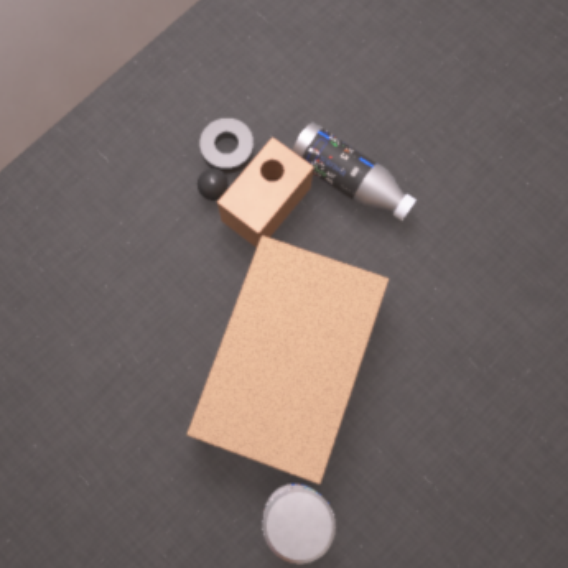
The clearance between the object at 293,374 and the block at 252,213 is 0.6 cm.
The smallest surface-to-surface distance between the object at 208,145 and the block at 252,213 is 2.2 cm.
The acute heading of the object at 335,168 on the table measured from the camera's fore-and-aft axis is 59°.
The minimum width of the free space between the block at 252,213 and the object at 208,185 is 1.4 cm.
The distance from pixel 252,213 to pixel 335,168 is 12.0 cm.
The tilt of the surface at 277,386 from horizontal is 0°.
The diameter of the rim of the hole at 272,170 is 3.0 cm.
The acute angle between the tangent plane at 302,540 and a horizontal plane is 0°.
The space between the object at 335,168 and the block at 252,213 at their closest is 0.7 cm.
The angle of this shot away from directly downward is 15°.
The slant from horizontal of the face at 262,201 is 0°.
